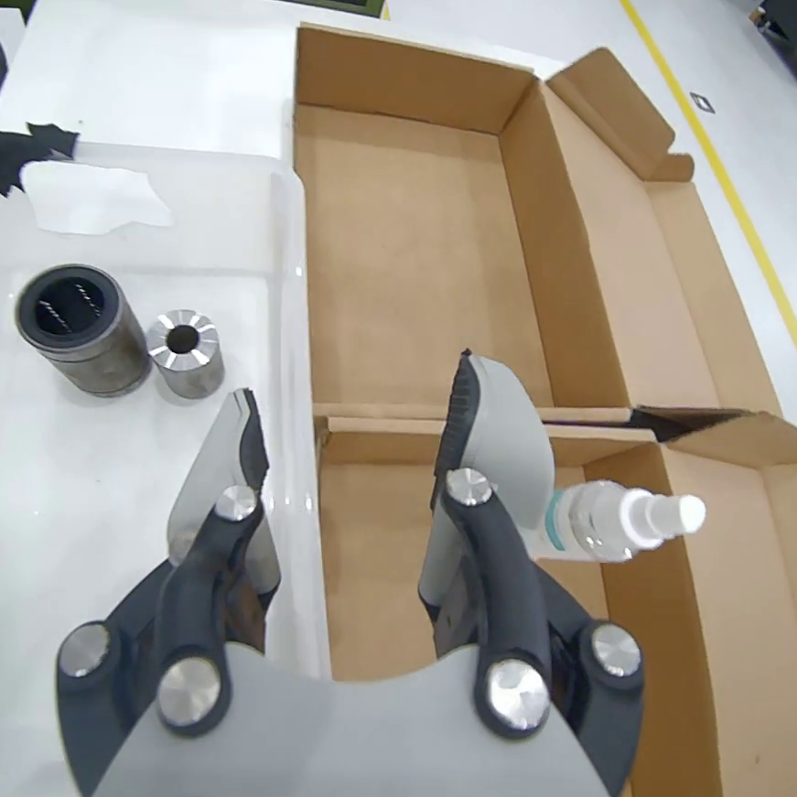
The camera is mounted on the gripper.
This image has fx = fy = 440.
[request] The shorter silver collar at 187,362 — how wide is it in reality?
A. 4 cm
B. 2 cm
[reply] A. 4 cm
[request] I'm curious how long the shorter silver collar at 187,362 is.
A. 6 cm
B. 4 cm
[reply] A. 6 cm
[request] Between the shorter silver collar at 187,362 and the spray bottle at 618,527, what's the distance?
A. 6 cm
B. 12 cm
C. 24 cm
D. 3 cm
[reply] C. 24 cm
